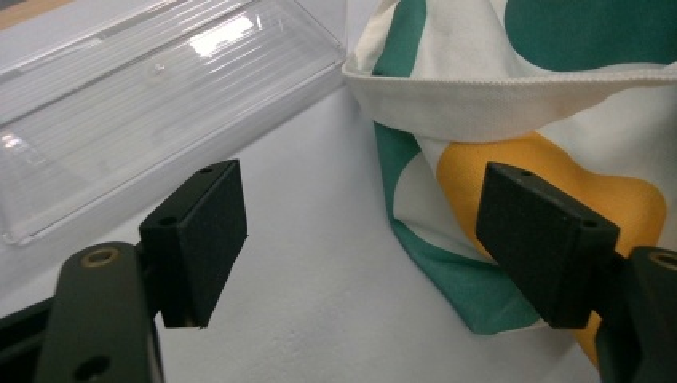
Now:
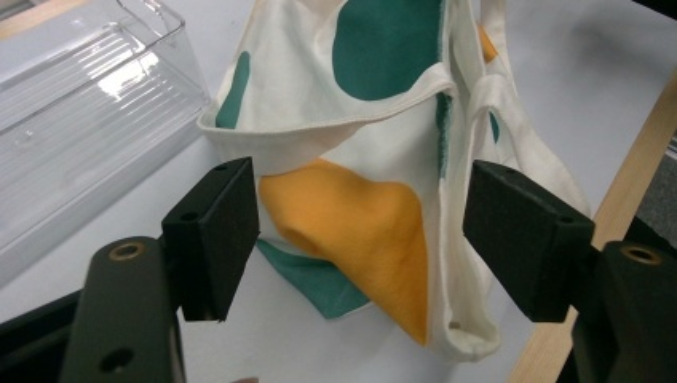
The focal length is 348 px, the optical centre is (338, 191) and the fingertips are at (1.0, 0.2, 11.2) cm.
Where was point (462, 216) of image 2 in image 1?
out of view
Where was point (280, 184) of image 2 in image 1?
[472, 157]
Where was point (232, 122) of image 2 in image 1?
[404, 71]
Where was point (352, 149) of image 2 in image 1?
[562, 127]
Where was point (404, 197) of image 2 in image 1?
[651, 200]
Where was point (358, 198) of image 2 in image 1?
[581, 192]
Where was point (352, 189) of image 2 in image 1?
[572, 178]
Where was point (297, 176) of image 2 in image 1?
[501, 150]
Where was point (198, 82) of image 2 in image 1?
[336, 31]
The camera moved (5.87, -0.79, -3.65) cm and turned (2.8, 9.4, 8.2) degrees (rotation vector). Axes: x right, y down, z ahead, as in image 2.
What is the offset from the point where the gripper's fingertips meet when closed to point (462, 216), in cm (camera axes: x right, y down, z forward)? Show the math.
Match in image 1: out of view, so can't triangulate
Depth: about 16.4 cm
Right of the camera = (x - centre x) * depth / focal length = (462 - 338) * 16.4 / 348 = 5.8 cm
Down from the camera = (y - centre y) * depth / focal length = (216 - 191) * 16.4 / 348 = 1.2 cm
From the fingertips = (right, down, depth) - fingertips = (5.8, 1.2, 16.4) - (1.0, 0.2, 11.2) = (4.8, 1.0, 5.2) cm
Between the fingers? no
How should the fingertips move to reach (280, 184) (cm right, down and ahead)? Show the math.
Match in image 1: (472, 157)
Lens distortion: small
Without the rotation = (472, 157) rotated by (-2.8, -9.4, -8.2) degrees = (405, 161)
Disparity in x = 405 - 280 = 125 px
Pixels from centre = 405 - 338 = 67 px
Depth = (focal length * move right - pixels from centre * move ahead) / disparity = (348 * 5.87 - 67 * (-3.65)) / 125 = (2042.76 - (-244.55)) / 125 = 2287.31 / 125 = 18.3 cm
Right of the camera = (x - centre x) * depth / focal length = (280 - 338) * 18.3 / 348 = -3.1 cm
Down from the camera = (y - centre y) * depth / focal length = (184 - 191) * 18.3 / 348 = -0.4 cm
From the fingertips = (right, down, depth) - fingertips = (-3.1, -0.4, 18.3) - (1.0, 0.2, 11.2) = (-4.1, -0.6, 7.1) cm
Between the fingers? no
